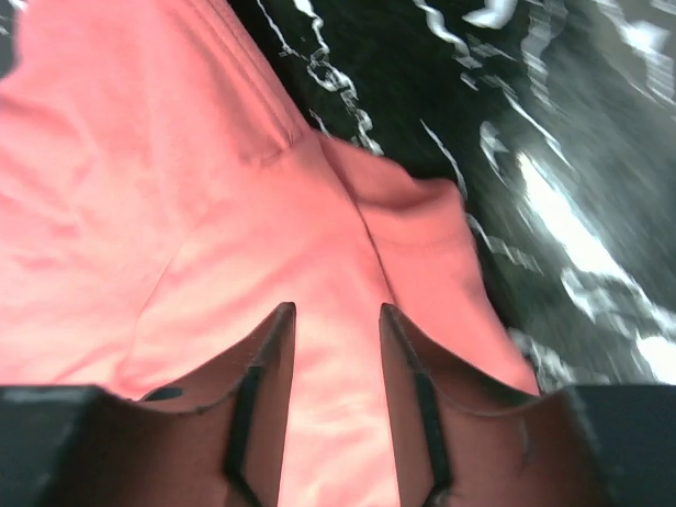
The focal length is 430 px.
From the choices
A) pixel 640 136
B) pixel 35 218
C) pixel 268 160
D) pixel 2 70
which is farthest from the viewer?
pixel 35 218

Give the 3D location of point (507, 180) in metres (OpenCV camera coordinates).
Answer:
(0.072, -0.031, 0.181)

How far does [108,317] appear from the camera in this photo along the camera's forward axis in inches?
11.01

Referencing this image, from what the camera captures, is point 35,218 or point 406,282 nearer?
point 406,282

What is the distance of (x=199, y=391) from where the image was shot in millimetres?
77

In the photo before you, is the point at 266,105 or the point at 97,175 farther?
the point at 97,175

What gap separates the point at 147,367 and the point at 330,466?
0.146 m

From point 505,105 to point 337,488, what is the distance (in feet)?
0.919

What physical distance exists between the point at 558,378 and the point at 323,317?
127 millimetres

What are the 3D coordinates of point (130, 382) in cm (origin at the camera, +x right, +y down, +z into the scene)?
(-14.8, 9.2, 30.5)

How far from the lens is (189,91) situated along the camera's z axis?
18.4cm

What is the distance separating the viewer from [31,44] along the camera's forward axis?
7.97 inches

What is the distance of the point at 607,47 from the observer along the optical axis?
15.1 centimetres

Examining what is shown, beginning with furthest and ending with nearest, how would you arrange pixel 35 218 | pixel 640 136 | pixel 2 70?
1. pixel 35 218
2. pixel 2 70
3. pixel 640 136

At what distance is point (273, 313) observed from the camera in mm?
137

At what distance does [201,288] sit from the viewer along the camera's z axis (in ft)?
0.806

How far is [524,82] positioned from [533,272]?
8.4cm

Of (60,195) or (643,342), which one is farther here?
(60,195)

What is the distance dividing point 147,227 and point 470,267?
168 millimetres

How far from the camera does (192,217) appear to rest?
0.221 m

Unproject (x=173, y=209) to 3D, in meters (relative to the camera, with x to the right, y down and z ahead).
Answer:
(-0.084, -0.023, 0.221)

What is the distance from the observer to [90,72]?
20.0cm

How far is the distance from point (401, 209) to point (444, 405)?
0.137 m
